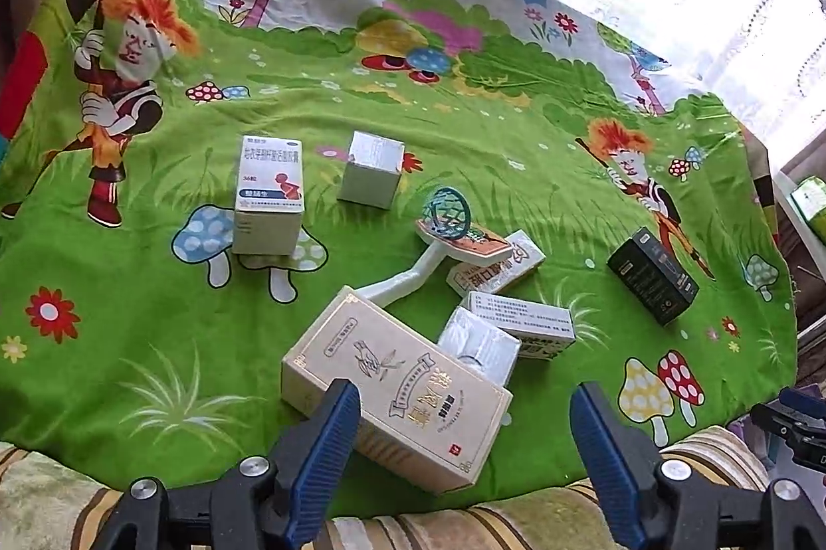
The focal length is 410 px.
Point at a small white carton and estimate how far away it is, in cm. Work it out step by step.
Location: (371, 171)
Edge pixels: (346, 164), (400, 177)
Span in pixels = √((400 - 346)² + (177 - 164)²) = 56 px
Actual span ≈ 3.8 cm
Depth = focal length · actual span / span in pixels = 410 · 3.8 / 56 = 27.8 cm
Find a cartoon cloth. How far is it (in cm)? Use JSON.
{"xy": [272, 27], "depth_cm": 35.7}
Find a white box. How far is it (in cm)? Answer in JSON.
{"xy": [268, 204], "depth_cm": 20.6}
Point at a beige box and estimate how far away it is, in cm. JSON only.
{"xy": [430, 414], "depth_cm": 16.9}
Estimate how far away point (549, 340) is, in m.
0.249
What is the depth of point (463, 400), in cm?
17.9
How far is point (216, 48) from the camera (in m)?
0.310
